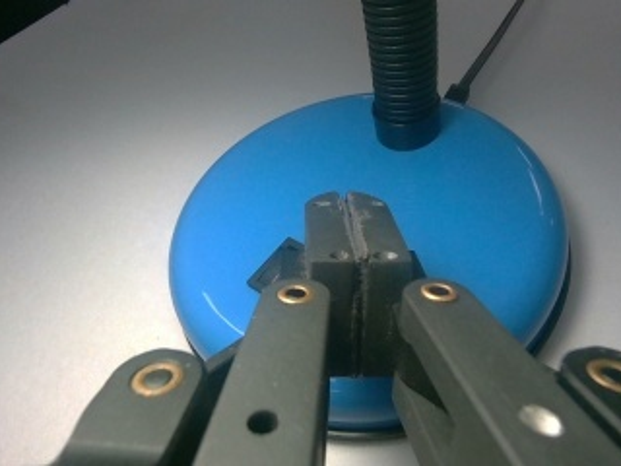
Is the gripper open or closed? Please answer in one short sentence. The gripper is closed.
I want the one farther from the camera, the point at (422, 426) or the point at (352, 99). The point at (352, 99), it's more distant.
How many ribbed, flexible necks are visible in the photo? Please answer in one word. One
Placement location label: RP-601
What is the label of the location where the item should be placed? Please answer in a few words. RP-601
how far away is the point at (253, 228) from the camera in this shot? 146mm, roughly.
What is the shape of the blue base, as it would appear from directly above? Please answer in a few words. Round, like a disc
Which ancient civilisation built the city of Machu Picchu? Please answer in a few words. The Inca civilisation
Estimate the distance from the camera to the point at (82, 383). I'd estimate 153mm.
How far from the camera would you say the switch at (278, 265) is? Estimated at 132mm.
